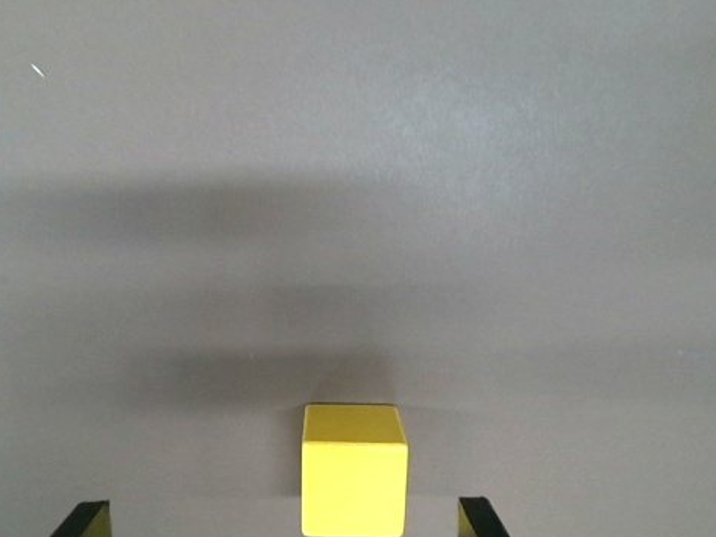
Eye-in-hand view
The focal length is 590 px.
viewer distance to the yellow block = 10.7 inches.
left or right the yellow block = Right.
